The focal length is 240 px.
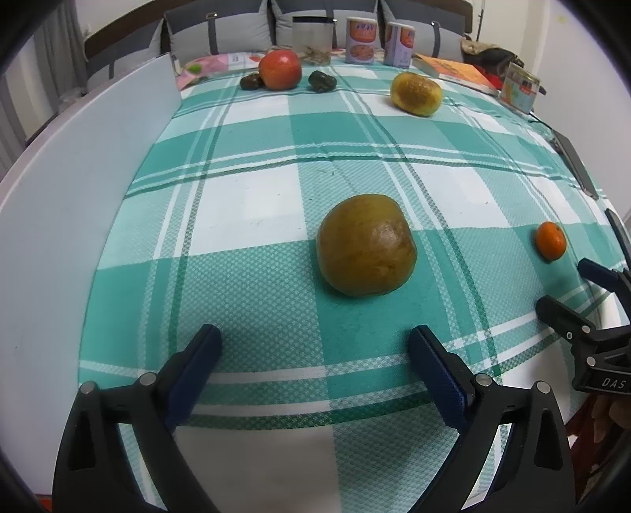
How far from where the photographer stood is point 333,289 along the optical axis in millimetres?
125

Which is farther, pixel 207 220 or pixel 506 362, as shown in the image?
pixel 207 220

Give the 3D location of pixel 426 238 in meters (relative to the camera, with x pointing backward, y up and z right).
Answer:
(-0.142, 0.014, 0.072)

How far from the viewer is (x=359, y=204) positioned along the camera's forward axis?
0.10m

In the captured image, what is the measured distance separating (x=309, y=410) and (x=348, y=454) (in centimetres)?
2.8

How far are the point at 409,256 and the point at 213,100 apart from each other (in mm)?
359

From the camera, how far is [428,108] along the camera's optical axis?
0.746 feet

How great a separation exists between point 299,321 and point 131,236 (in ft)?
0.48

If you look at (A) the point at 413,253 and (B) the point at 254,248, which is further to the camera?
(B) the point at 254,248

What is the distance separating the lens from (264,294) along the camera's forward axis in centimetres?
12.5

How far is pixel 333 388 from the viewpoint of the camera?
0.10 meters

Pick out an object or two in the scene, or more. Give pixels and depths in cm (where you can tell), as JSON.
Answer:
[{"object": "white board", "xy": [79, 189]}, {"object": "red apple", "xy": [280, 70], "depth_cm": 25.0}, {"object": "green checked tablecloth", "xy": [256, 166], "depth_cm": 18.4}, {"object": "brown-green pear", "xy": [365, 245], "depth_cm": 9.3}]

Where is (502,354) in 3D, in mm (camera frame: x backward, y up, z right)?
(-99, -53, 108)

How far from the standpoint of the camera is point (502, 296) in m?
0.12

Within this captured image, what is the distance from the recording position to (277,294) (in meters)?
0.12

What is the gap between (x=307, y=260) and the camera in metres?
0.14

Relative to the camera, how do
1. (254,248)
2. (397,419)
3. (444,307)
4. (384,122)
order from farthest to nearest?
(384,122)
(254,248)
(444,307)
(397,419)

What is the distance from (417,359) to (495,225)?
0.13 meters
